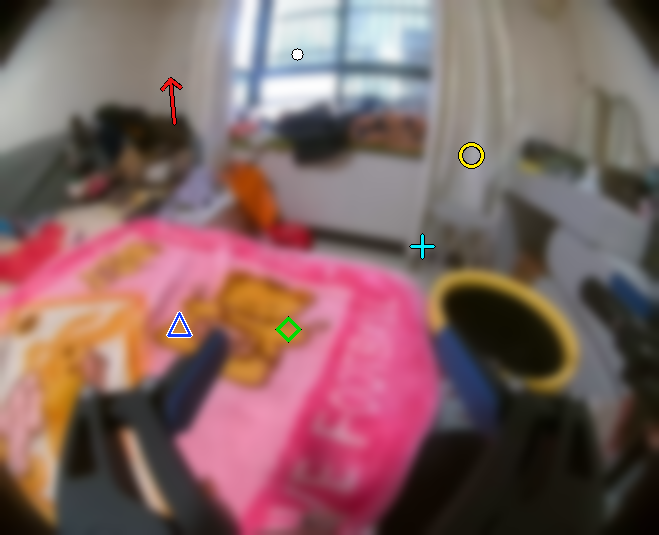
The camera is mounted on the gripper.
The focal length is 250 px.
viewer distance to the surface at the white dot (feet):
6.1
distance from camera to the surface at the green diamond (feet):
1.0
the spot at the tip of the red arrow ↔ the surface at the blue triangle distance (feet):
7.9
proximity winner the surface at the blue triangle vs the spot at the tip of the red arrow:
surface at the blue triangle
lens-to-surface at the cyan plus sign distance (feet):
4.4
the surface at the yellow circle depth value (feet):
3.8
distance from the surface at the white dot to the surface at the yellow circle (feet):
6.5
